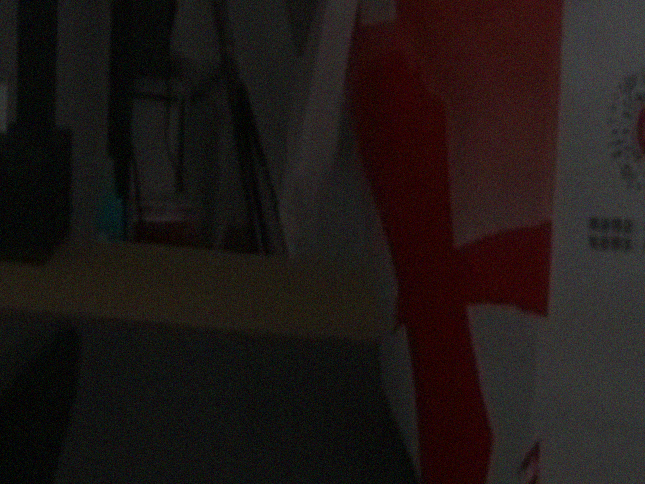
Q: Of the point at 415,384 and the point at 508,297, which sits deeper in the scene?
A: the point at 415,384
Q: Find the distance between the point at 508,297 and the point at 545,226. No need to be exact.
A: approx. 3 centimetres
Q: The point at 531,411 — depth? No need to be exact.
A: approx. 34 centimetres
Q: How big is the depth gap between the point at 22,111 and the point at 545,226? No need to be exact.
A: approx. 68 centimetres
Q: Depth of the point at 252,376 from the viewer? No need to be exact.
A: approx. 62 centimetres
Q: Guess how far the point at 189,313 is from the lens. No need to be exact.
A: approx. 74 centimetres
